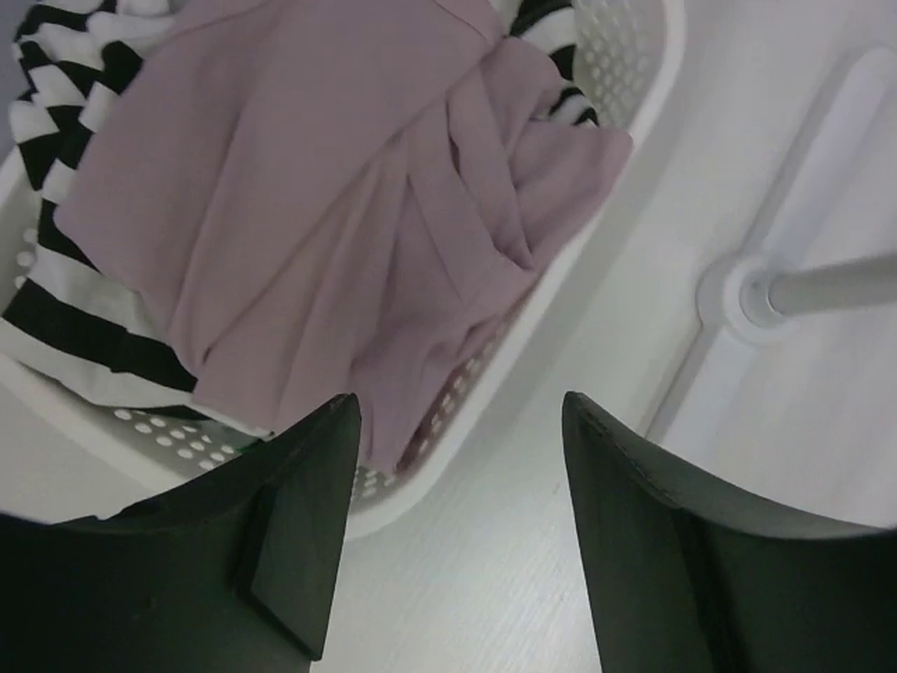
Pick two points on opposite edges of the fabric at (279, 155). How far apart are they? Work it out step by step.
Physical size ~ 18.7 cm
Endpoints: (152, 56), (495, 323)
Apparent size = sqrt((495 - 152)**2 + (323 - 56)**2) = 435 px
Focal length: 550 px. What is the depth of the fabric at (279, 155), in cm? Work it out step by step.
Distance from the camera = focal length * physical size / apparent size = 550 * 18.7 / 435 = 23.6 cm
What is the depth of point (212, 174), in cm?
24.0
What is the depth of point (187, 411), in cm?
25.2
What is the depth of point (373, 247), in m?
0.249
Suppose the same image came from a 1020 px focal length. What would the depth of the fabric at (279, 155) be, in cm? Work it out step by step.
Distance from the camera = focal length * physical size / apparent size = 1020 * 18.7 / 435 = 43.8 cm
